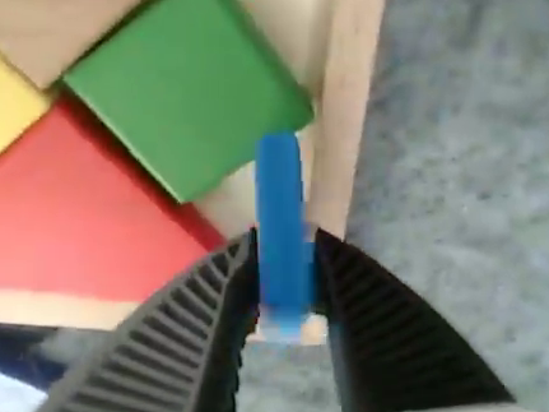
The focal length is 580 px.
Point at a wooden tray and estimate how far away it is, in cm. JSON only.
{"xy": [353, 66], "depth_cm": 11.1}
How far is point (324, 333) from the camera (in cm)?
14.0
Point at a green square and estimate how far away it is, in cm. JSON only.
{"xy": [187, 86], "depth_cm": 10.9}
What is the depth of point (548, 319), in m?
0.152
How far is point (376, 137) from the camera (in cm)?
12.8
